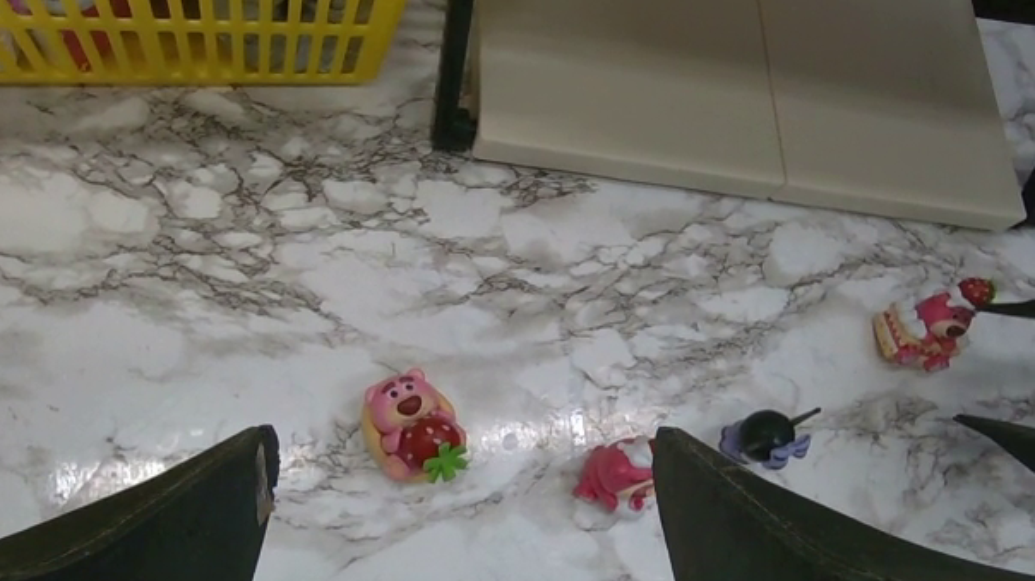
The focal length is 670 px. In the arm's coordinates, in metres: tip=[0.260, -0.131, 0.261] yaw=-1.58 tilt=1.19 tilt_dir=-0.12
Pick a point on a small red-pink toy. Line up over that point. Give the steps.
Small red-pink toy: pixel (617, 472)
Going straight down, the gripper lands at: (361, 518)
Error right in the picture ≈ 0.133 m
Error up in the picture ≈ 0.023 m
Picture right, in the arm's axes = (cos(yaw), sin(yaw)) = (cos(-1.58), sin(-1.58)) = (-0.009, -1.000)
Picture up, in the arm's axes = (-sin(yaw), cos(yaw)) = (1.000, -0.009)
Move = error right × picture right + error up × picture up = 0.133 × (-0.009, -1.000) + 0.023 × (1.000, -0.009) = (0.022, -0.133) m
New position = tip + move = (0.260, -0.131) + (0.022, -0.133) = (0.282, -0.264) m
Length of the move = √(0.022² + (-0.133)²) = 0.135 m
Lined up before the move (within 0.02 m)? 0.135 ≥ 0.02, so no
